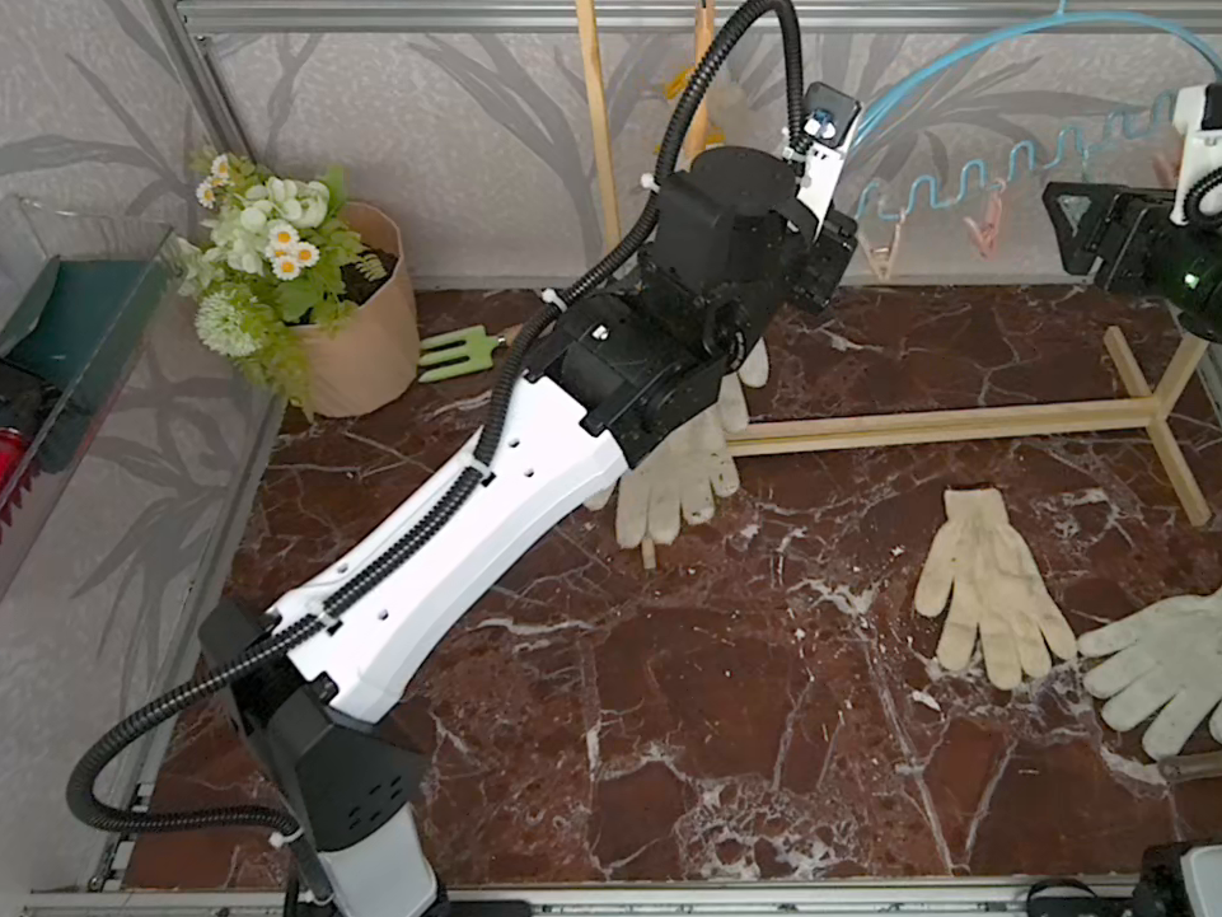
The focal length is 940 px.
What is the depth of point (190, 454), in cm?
102.8
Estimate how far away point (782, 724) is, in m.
0.87
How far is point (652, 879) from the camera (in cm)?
78.7
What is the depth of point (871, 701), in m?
0.89
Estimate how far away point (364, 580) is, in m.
0.43
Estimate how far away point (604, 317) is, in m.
0.50
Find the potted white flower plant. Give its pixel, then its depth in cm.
(312, 285), 88.8 cm
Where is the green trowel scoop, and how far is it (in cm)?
(64, 340), 73.9 cm
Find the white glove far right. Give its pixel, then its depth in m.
(1167, 663), 0.906 m
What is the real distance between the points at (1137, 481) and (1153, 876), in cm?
46.9
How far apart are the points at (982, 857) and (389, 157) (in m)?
0.96
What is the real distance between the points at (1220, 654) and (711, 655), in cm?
49.2
